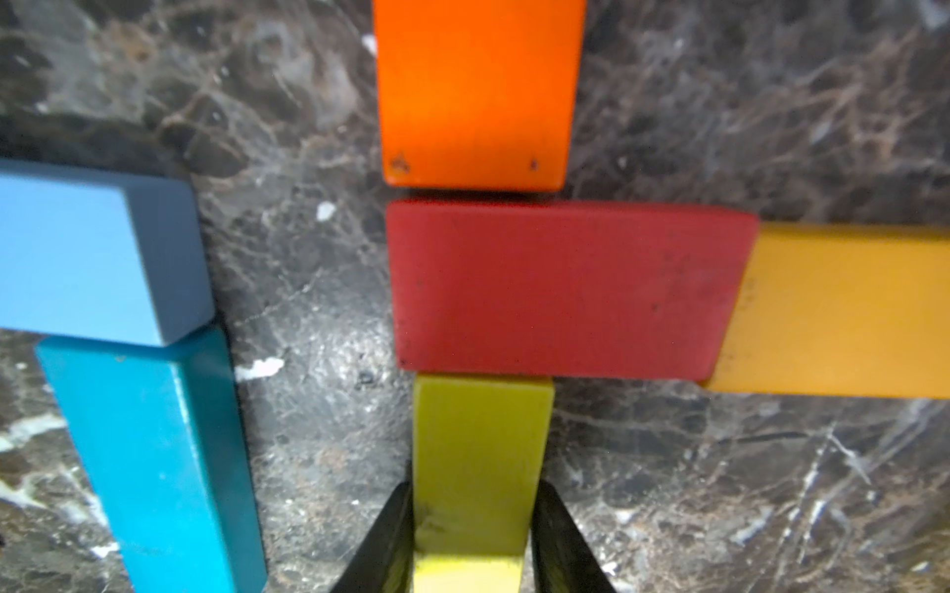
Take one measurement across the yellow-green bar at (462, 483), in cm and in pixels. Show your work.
True size ~ 2.9 cm
Opposite edges: (412, 477), (535, 492)
Apparent size = sqrt((535 - 412)**2 + (492 - 477)**2) = 124 px
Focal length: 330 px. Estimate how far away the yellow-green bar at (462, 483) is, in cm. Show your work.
Depth = focal length * true size / apparent size = 330 * 2.9 / 124 = 7.7 cm
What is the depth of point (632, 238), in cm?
5.5
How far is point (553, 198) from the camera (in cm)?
6.7
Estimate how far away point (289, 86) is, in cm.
6.1
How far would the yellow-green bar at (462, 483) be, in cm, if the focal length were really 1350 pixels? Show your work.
Depth = focal length * true size / apparent size = 1350 * 2.9 / 124 = 31.6 cm
